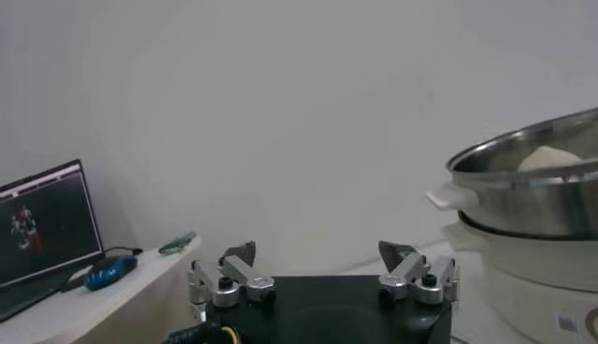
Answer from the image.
Does this frame include the monitor? Reply YES or NO.
YES.
Estimate the distance from the camera to the surface at x=543, y=50. [m]
0.636 m.
